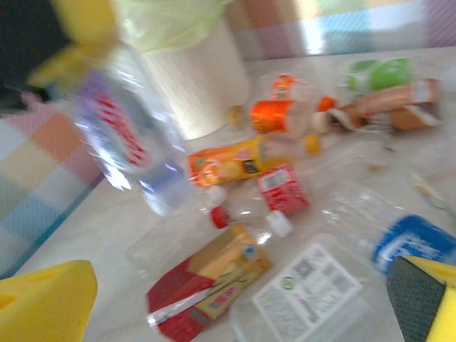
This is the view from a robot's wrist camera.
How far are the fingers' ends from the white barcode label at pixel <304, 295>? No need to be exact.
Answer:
The fingertips are 20 centimetres from the white barcode label at pixel <304, 295>.
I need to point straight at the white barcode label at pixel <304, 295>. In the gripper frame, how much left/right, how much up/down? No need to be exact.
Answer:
In the gripper frame, pointing the fingers straight at the white barcode label at pixel <304, 295> calls for a shift of 6 centimetres to the right and 15 centimetres down.
